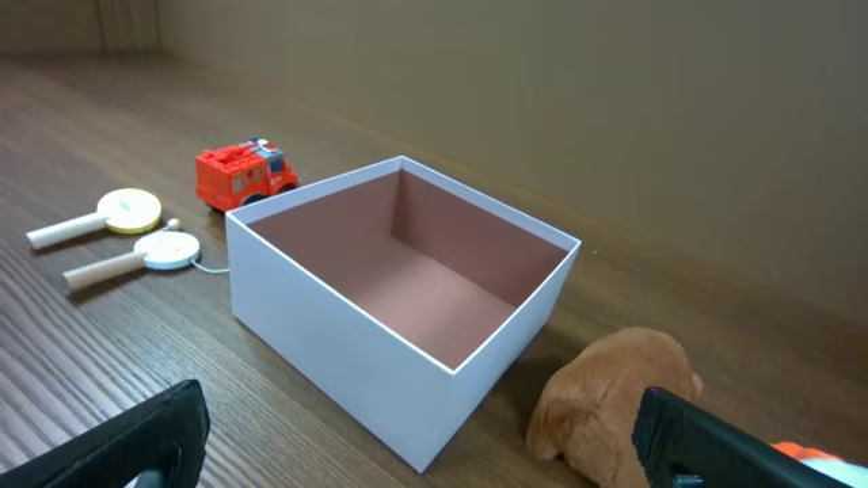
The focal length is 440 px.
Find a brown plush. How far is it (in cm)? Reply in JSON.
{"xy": [617, 408], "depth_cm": 25.3}
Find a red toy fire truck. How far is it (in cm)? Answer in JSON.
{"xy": [246, 174], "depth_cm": 41.4}
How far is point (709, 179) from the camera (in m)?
0.531
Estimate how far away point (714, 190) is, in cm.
53.4
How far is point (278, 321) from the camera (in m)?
0.300
